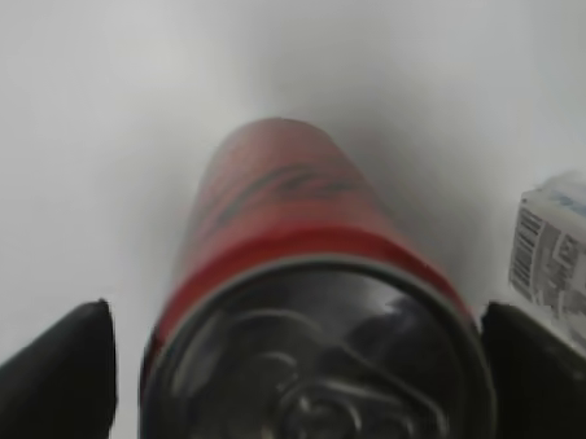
How far back from the lens is the point at (27,324)? Report lengths in cm. Tell me briefly.
The depth of the point at (27,324) is 24.4 cm.
In terms of depth, which comes first from the camera: the point at (341,11) or the point at (558,347)? Use a full sentence.
Between the point at (341,11) and the point at (558,347), the one closer to the camera is the point at (558,347).
How far is the point at (113,77) away from the point at (90,30)? Report lengths in cm. Use a full sentence.
From the point at (113,77) to the point at (90,30) it is 1.7 cm.
Between the point at (341,11) and the point at (499,311), how far is it? Report lengths in cm. Use a full sentence.
Measured point to point, the point at (499,311) and the point at (341,11) are 13.9 cm apart.
Could you estimate how much farther the point at (113,77) is from the camera than the point at (495,437)? Report lengths in cm. Use a full sentence.
Seen from the camera, the point at (113,77) lies further off than the point at (495,437) by about 11.3 cm.
